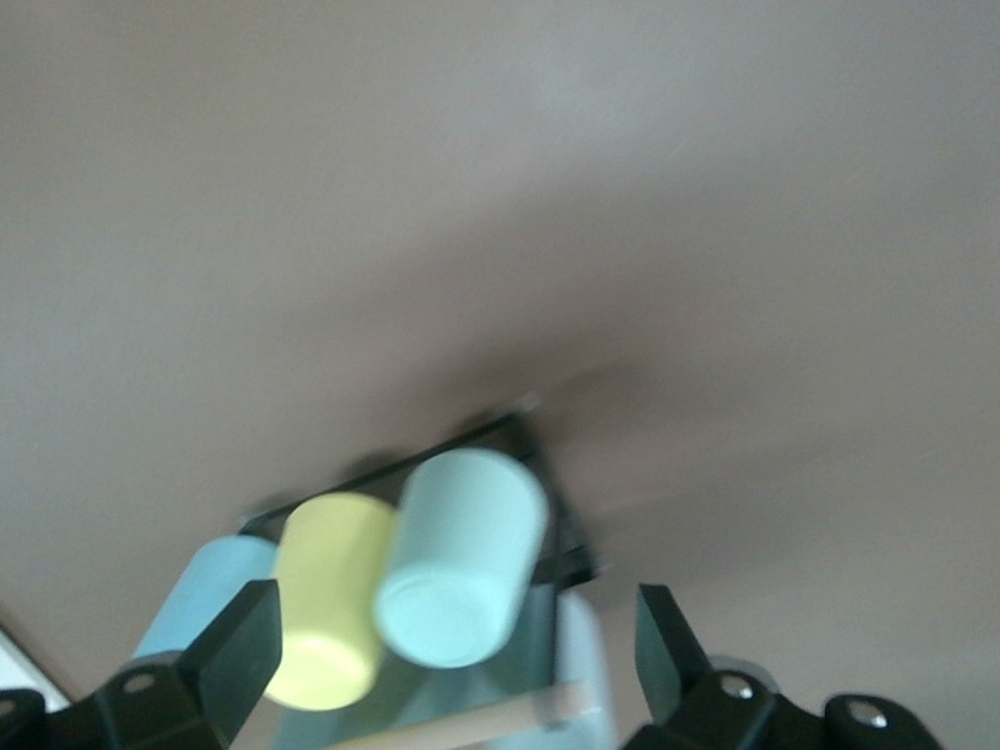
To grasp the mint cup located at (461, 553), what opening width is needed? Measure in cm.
roughly 6.7 cm
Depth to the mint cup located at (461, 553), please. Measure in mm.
roughly 262 mm
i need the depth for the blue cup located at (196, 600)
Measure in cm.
roughly 32.1 cm
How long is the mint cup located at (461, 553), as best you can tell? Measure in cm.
roughly 10.5 cm
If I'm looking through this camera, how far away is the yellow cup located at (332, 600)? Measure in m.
roughly 0.285 m
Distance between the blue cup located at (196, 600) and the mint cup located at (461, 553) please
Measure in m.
roughly 0.164 m
